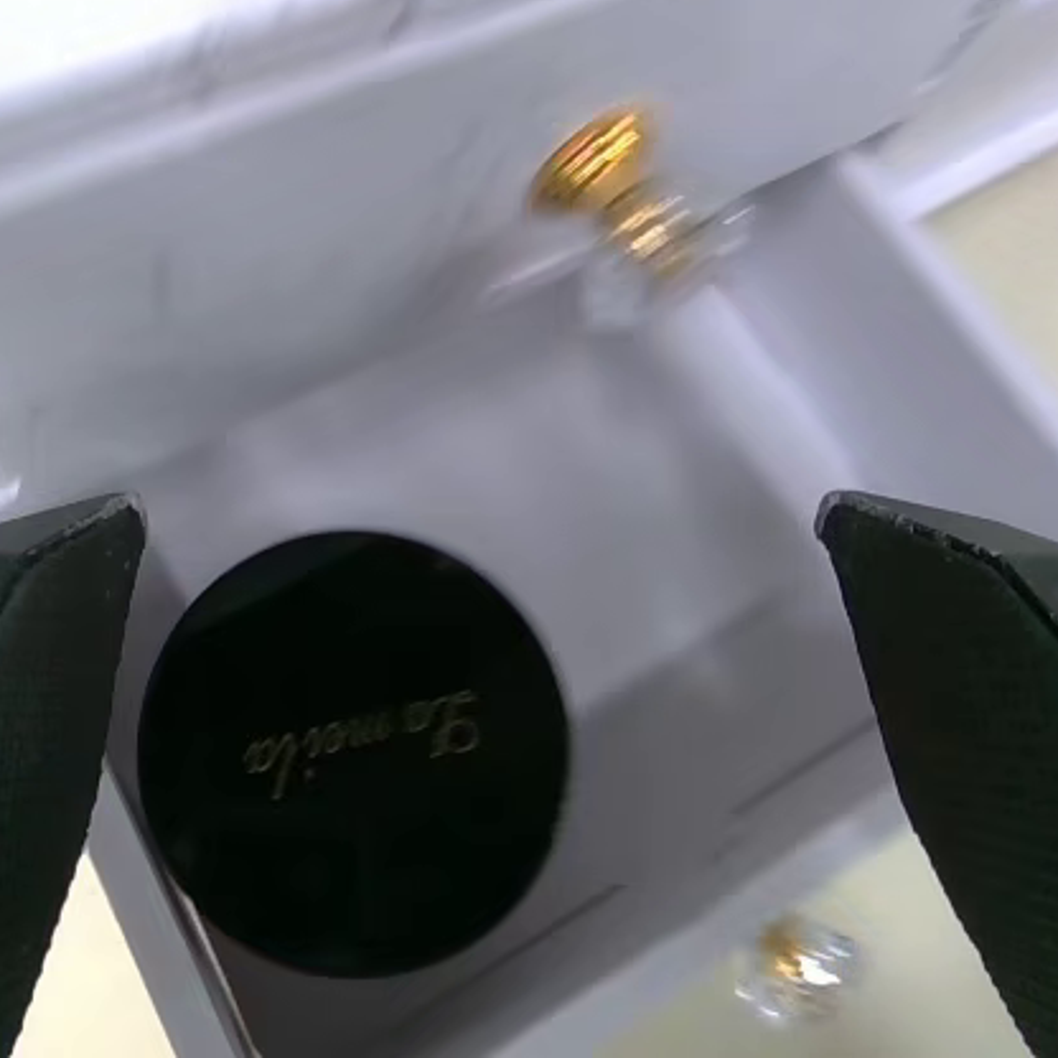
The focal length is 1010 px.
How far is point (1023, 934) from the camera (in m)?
0.07
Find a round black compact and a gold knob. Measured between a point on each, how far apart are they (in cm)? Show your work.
Round black compact: at (357, 733), depth ≈ 11.8 cm
Gold knob: at (601, 179), depth ≈ 10.4 cm
Gap across the image ≈ 6.7 cm
Depth gap = 11.8 − 10.4 = 1.4 cm
Straight-line distance = √(gap across the image² + depth gap²) = √(6.7² + 1.4²) = 6.8 cm
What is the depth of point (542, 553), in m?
0.18
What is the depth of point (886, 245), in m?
0.16
